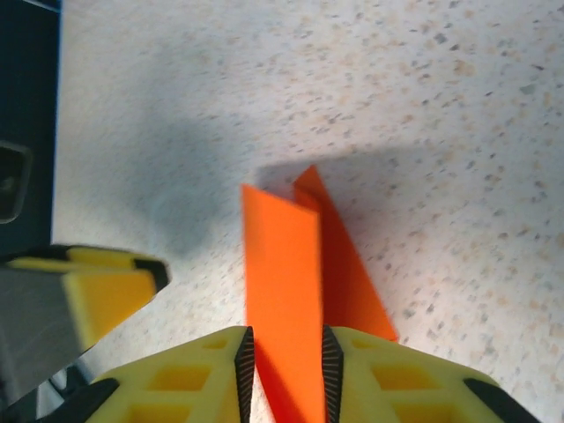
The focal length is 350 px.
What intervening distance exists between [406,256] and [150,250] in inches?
9.74

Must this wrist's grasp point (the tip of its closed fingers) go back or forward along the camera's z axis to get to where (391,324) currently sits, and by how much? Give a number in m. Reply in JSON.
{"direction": "forward", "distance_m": 0.059}

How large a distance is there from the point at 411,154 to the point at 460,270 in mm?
51

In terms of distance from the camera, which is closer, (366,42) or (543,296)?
(543,296)

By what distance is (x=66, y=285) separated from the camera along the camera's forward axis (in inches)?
5.85

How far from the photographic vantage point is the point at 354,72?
16.5 centimetres

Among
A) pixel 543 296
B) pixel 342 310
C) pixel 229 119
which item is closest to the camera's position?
pixel 543 296

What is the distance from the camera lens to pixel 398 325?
0.491ft

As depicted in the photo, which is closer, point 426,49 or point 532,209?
point 532,209

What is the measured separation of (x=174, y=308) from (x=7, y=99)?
52.8 centimetres

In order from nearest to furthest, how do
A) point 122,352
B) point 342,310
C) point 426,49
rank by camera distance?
point 426,49 < point 342,310 < point 122,352

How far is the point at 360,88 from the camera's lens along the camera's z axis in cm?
16.3

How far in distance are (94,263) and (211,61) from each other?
0.527 feet

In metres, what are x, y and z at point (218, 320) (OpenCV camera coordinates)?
(-0.046, 0.074, 0.244)

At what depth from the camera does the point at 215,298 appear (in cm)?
24.6

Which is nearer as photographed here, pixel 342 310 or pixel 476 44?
pixel 476 44

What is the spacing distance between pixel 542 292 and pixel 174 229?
0.248m

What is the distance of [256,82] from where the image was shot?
21.6 centimetres

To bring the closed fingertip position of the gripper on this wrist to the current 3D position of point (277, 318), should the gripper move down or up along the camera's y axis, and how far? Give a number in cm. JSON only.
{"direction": "down", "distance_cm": 1.9}

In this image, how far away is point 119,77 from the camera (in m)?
0.374

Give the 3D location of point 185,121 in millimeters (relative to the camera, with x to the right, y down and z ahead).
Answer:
(-78, -75, 275)

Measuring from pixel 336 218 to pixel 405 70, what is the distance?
7.4 centimetres

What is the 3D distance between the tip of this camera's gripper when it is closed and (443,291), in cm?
7.6

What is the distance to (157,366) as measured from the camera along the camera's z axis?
6.7 centimetres

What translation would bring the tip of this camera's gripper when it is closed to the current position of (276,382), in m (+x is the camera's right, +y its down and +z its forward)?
(-0.005, 0.055, 0.091)

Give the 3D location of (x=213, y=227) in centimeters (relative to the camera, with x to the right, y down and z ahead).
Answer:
(-5.0, 0.9, 24.8)

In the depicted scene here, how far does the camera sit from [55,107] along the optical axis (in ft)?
1.920
